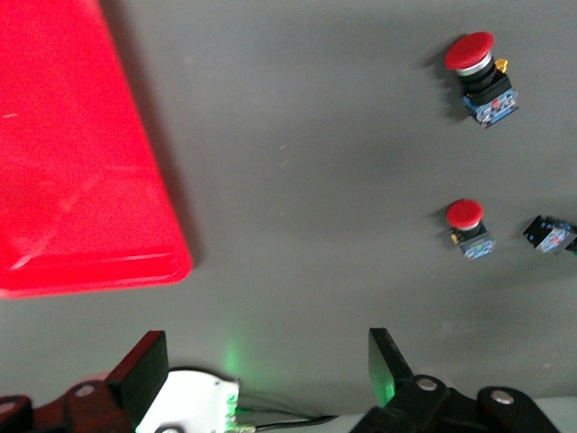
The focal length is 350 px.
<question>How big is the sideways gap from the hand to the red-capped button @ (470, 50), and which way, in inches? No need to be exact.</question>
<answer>right 6 in</answer>
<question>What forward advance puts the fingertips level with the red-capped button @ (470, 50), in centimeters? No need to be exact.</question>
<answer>approximately 14 cm</answer>
